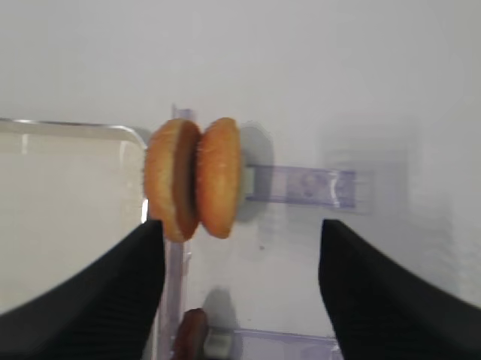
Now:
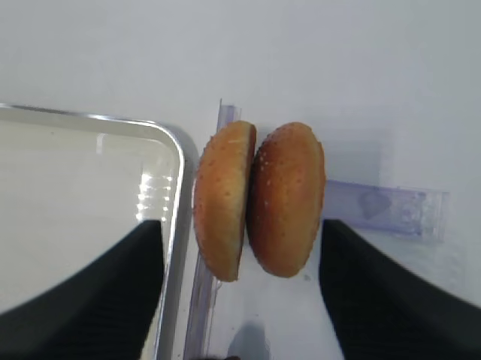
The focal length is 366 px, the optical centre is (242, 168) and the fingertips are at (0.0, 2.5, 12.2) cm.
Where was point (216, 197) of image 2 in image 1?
[152, 173]
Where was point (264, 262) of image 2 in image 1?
[204, 226]
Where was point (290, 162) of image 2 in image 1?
[213, 147]
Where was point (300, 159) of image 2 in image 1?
[220, 144]
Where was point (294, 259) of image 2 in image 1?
[222, 220]
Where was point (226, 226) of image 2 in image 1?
[162, 194]
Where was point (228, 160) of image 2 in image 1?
[160, 146]
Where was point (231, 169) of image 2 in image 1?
[162, 153]
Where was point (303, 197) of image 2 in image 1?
[223, 172]
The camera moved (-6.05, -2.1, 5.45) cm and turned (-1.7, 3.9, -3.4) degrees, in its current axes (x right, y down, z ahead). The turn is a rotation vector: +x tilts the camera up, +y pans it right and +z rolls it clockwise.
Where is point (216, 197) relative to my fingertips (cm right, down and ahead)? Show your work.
Match in image 1: (152, 173)
Lens distortion: small
With the camera's turn undone = (152, 173) rotated by (1.7, -3.9, 3.4) degrees = (125, 156)
Disparity in x = 125 − 216 = -91 px
Pixels from centre = 125 − 242 = -117 px
Depth = (focal length × move right − pixels from centre × move ahead) / disparity = (366 × (-6.05) − (-117) × 5.45) / (-91) = (-2214.3 − (-637.65)) / (-91) = -1576.65 / (-91) = 17.3 cm
Right of the camera = (x − centre x) × depth / focal length = (216 − 242) × 17.3 / 366 = -1.2 cm
Down from the camera = (y − centre y) × depth / focal length = (197 − 168) × 17.3 / 366 = 1.4 cm
From the fingertips = (right, down, depth) − fingertips = (-1.2, 1.4, 17.3) − (0.0, 2.5, 12.2) = (-1.2, -1.1, 5.1) cm
Between the fingers? no
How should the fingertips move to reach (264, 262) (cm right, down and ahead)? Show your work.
Match in image 1: (204, 226)
Lens distortion: small
With the camera's turn undone = (204, 226) rotated by (1.7, -3.9, 3.4) degrees = (176, 212)
Disparity in x = 176 − 264 = -88 px
Pixels from centre = 176 − 242 = -66 px
Depth = (focal length × move right − pixels from centre × move ahead) / disparity = (366 × (-6.05) − (-66) × 5.45) / (-88) = (-2214.3 − (-359.7)) / (-88) = -1854.6 / (-88) = 21.1 cm
Right of the camera = (x − centre x) × depth / focal length = (264 − 242) × 21.1 / 366 = 1.3 cm
Down from the camera = (y − centre y) × depth / focal length = (262 − 168) × 21.1 / 366 = 5.4 cm
From the fingertips = (right, down, depth) − fingertips = (1.3, 5.4, 21.1) − (0.0, 2.5, 12.2) = (1.3, 2.9, 8.9) cm
Between the fingers? no
